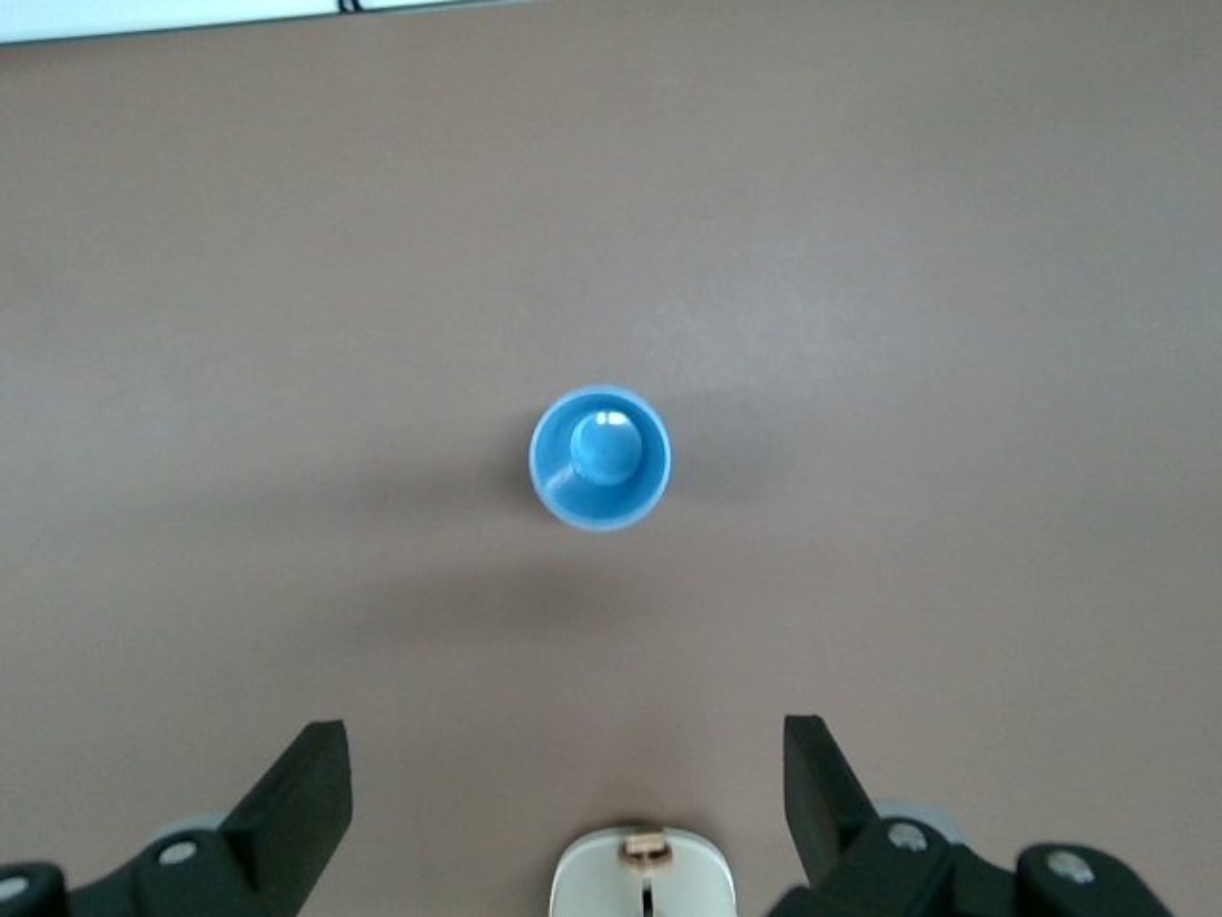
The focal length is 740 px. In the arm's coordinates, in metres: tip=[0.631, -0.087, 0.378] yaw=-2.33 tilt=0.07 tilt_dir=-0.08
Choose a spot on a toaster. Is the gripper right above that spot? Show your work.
Toaster: pixel (644, 877)
Spot straight below the gripper: (618, 511)
Gap right in the image: about 0.016 m
Gap up in the image: about -0.242 m
Image right, in the arm's axes = (cos(yaw), sin(yaw)) = (cos(-2.33), sin(-2.33)) = (-0.688, -0.725)
Image up, in the arm's axes = (-sin(yaw), cos(yaw)) = (0.725, -0.688)
Move = gap right * image right + gap up * image up = 0.016 * (-0.688, -0.725) + (-0.242) * (0.725, -0.688) = (-0.186, 0.155) m
Goal = tip + move = (0.631, -0.087) + (-0.186, 0.155) = (0.445, 0.068) m
Distance to move = sqrt((-0.186)^2 + 0.155^2) = 0.242 m
Lined up (within 0.02 m)? 0.242 >= 0.02, so no
